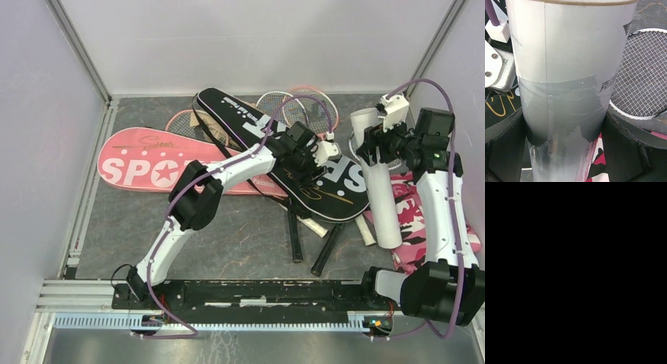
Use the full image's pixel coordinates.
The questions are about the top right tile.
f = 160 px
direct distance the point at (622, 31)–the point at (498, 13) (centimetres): 34.1
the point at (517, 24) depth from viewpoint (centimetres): 7.5
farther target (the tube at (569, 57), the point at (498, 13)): point at (498, 13)
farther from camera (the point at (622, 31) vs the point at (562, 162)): point at (562, 162)
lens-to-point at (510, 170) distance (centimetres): 9.2
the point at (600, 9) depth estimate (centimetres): 6.8
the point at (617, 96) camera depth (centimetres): 37.5
